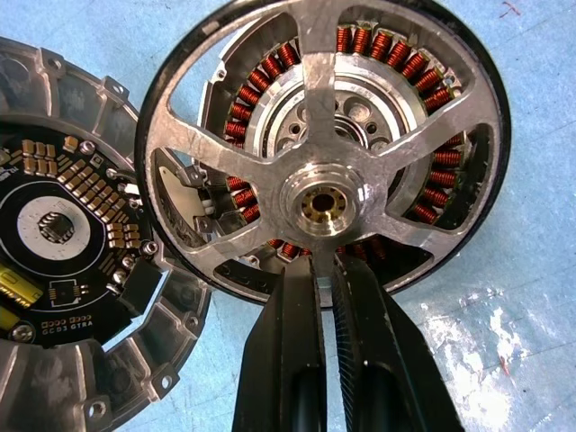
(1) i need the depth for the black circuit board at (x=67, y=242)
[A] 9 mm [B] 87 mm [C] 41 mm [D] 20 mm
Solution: B
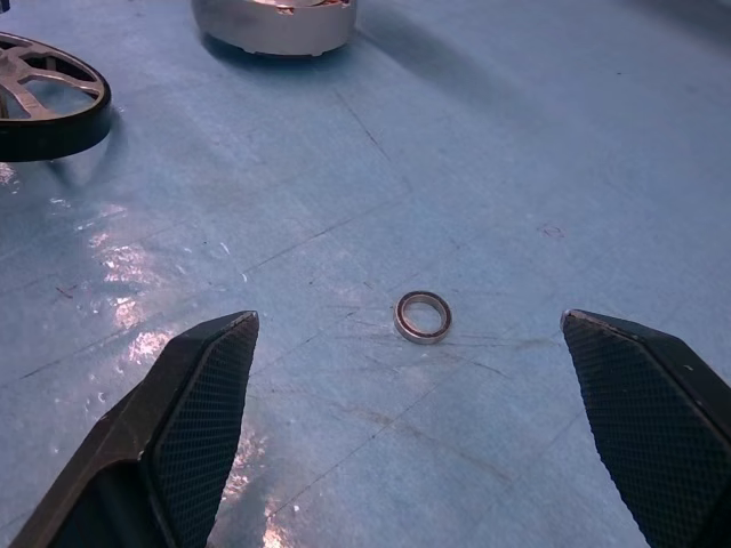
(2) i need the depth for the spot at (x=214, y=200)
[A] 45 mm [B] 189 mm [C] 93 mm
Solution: B
